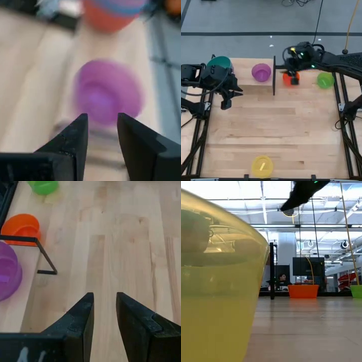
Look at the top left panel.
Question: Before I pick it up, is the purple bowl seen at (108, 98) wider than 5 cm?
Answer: Yes

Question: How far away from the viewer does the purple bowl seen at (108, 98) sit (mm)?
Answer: 295 mm.

